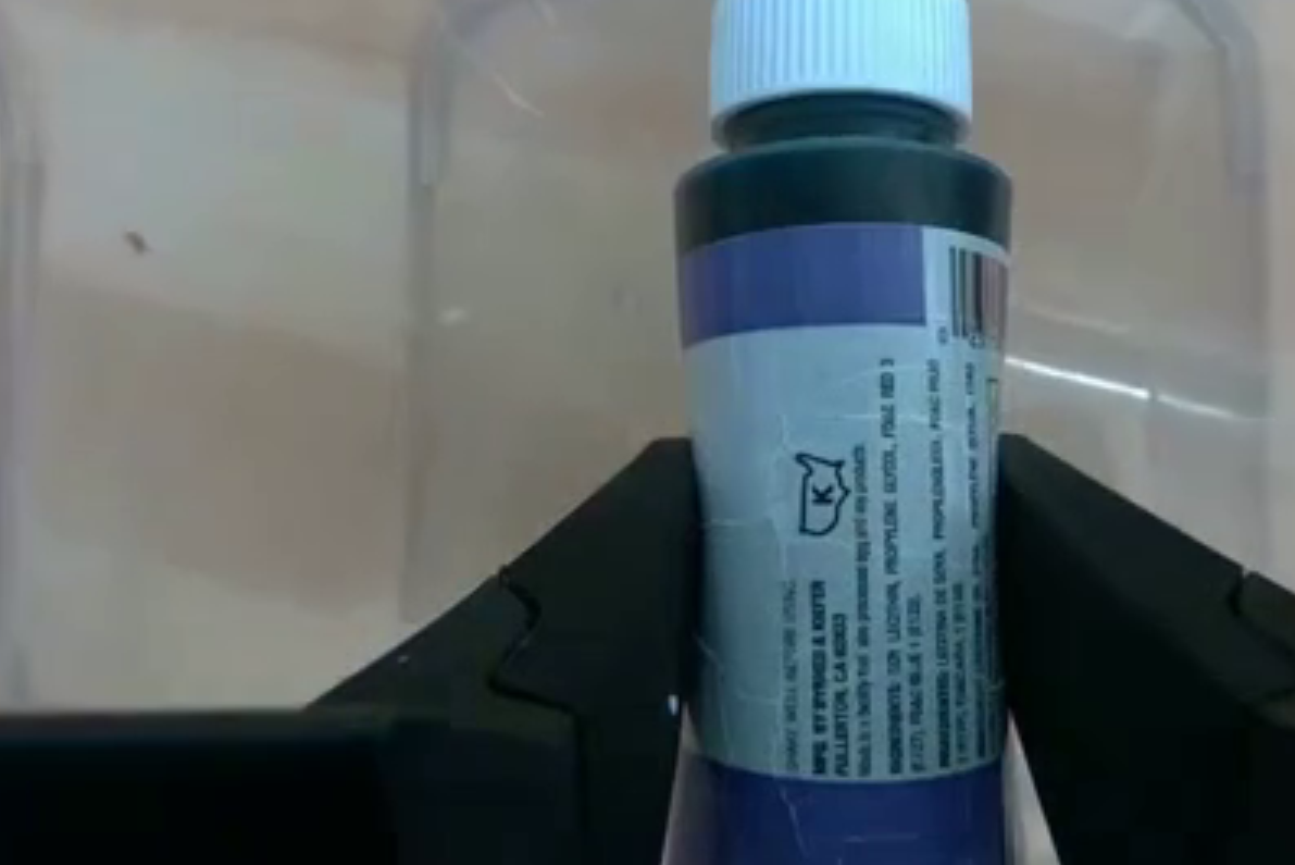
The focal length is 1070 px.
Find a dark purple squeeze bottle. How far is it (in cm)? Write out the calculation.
Location: (839, 357)
Endpoints: (683, 347), (1003, 347)
Apparent size = 1003 - 683 = 320 px
True size ≈ 2.9 cm
Distance = focal length × true size / apparent size = 1070 × 2.9 / 320 = 9.7 cm
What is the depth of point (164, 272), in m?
0.18
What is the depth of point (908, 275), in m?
0.09
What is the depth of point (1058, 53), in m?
0.18
